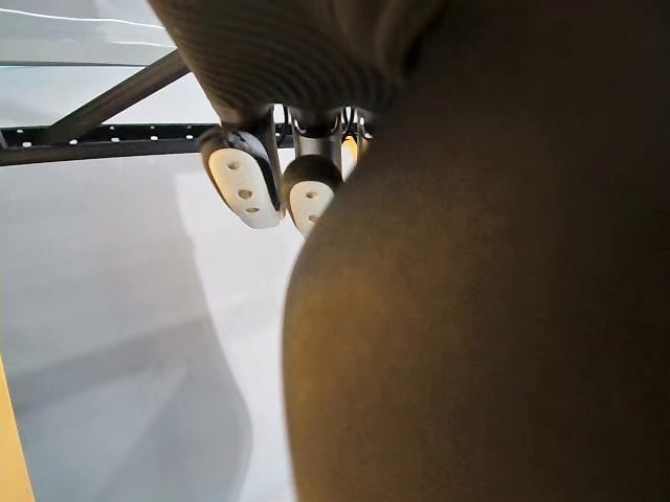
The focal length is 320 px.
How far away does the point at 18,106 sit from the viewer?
66.5 centimetres

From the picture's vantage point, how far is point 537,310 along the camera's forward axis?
0.148ft

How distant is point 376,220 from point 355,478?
0.164 ft

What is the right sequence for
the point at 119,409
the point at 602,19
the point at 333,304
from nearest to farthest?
the point at 602,19 < the point at 333,304 < the point at 119,409

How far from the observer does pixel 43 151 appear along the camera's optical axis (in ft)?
1.41

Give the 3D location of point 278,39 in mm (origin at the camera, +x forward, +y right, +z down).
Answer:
(59, -12, -41)

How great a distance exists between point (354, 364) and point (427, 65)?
0.190ft

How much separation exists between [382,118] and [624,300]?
5.4cm

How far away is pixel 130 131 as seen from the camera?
490mm

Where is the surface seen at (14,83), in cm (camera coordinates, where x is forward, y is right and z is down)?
(67.4, -72.4, -38.6)

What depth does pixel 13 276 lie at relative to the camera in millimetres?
562

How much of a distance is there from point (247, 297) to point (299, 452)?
2.375 feet

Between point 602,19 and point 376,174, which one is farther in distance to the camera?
point 376,174

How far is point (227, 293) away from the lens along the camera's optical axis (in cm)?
74.2

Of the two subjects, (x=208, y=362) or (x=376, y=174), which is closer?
(x=376, y=174)

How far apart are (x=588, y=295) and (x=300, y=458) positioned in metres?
0.07

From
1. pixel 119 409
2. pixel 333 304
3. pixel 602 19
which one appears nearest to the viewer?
pixel 602 19

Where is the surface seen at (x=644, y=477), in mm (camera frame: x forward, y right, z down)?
(38, 36, 26)

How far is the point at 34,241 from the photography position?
59.3cm

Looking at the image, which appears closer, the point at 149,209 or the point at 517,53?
the point at 517,53

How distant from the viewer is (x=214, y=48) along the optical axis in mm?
63

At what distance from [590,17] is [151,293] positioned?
77.0 centimetres

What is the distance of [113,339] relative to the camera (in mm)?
609
